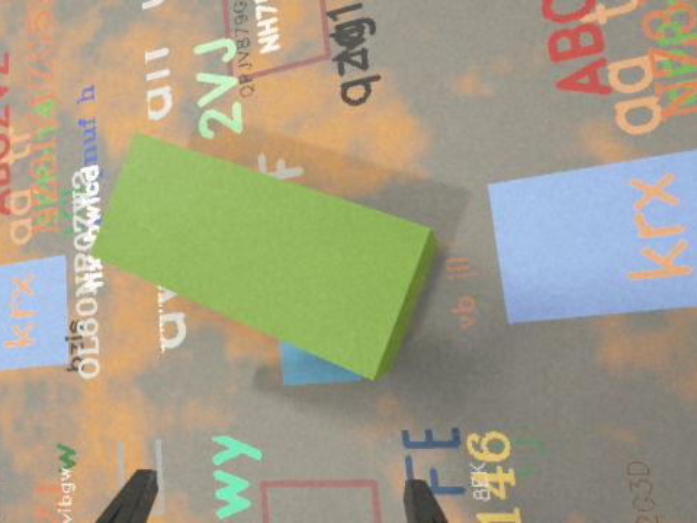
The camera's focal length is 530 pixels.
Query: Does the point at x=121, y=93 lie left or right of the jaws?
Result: Left
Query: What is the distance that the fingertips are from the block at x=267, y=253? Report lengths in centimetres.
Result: 6.1 cm
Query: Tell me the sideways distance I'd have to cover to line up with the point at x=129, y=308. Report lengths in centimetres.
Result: Left by 5.9 cm
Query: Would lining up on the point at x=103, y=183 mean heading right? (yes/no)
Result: No
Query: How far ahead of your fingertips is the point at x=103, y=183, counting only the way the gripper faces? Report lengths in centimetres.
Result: 9.1 cm
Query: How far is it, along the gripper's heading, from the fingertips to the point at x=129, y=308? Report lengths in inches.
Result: 2.6 in
